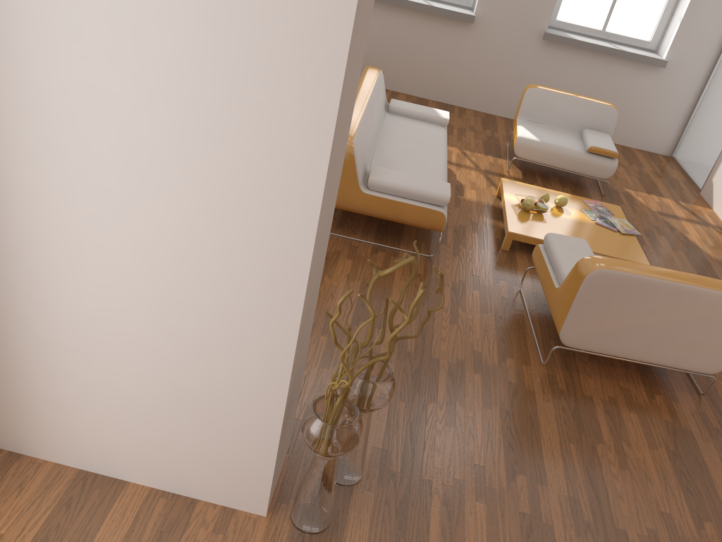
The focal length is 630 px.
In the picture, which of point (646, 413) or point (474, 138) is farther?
point (474, 138)

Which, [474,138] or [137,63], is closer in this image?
[137,63]

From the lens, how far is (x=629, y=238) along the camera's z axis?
4.61 meters

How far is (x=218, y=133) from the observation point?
153 centimetres

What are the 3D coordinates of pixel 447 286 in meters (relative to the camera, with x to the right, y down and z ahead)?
(0.53, 0.10, 3.83)

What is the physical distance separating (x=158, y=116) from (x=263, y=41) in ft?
1.10

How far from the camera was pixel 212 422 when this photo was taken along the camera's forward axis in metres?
2.04

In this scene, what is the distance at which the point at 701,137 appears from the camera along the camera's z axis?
663cm

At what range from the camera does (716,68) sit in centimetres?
667

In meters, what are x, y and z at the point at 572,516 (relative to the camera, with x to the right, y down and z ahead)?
(0.85, 0.99, 2.51)

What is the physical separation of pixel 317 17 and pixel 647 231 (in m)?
4.57

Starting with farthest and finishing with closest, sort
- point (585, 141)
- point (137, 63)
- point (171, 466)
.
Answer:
point (585, 141) → point (171, 466) → point (137, 63)

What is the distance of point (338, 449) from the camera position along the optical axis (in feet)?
6.40

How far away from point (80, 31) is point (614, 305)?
2.59 meters

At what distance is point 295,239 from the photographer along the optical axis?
5.42 ft

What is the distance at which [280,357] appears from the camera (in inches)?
73.3

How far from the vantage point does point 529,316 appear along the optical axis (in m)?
3.69

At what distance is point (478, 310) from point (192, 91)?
2.52 metres

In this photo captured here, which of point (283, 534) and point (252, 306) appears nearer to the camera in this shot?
point (252, 306)

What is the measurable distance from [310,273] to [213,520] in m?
1.05

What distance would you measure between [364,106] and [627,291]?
7.36ft

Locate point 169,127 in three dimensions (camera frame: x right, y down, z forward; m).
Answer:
(-0.47, -0.35, 1.55)

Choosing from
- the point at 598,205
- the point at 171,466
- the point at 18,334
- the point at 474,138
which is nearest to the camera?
the point at 18,334
